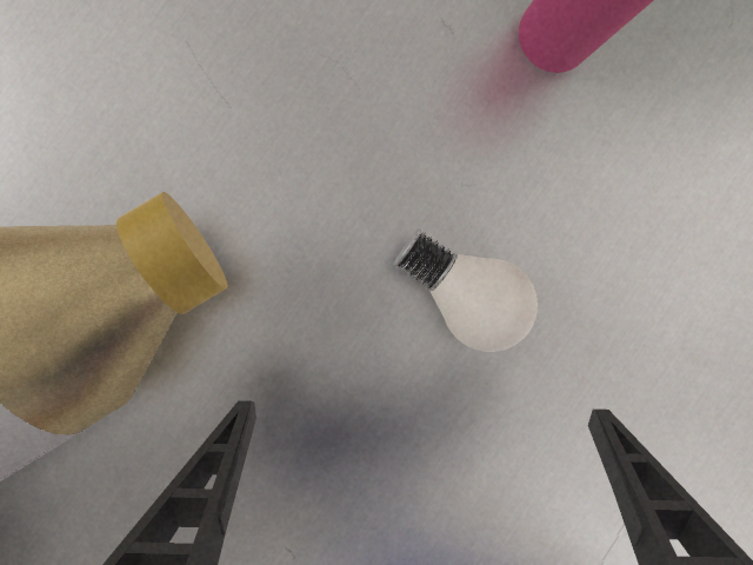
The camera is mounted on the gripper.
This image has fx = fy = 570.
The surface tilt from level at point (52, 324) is 31 deg.
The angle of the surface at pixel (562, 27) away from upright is 0 deg.
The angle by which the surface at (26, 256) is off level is 45 deg.
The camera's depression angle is 85 deg.
